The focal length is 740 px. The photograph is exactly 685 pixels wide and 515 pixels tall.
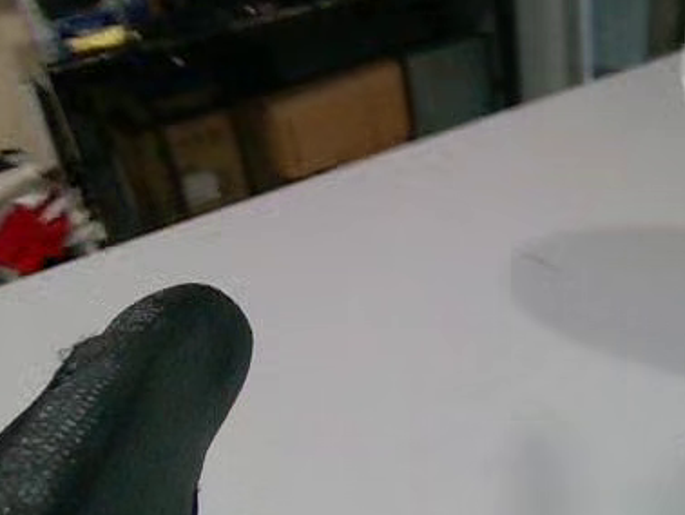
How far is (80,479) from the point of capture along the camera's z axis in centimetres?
6.3

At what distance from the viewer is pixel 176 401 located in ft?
0.260

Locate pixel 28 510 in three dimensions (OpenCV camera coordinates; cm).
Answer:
(-2.5, 2.0, 6.0)

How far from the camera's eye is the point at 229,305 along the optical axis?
0.101m

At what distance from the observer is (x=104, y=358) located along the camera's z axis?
7.7cm

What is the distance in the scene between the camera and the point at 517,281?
452 mm

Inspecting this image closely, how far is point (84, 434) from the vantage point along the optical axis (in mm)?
66

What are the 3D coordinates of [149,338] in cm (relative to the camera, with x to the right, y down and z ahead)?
(-2.1, 0.9, 8.1)

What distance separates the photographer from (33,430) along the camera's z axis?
0.219 ft

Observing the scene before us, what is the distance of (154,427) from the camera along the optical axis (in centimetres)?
7.4

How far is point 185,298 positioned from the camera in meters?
0.093
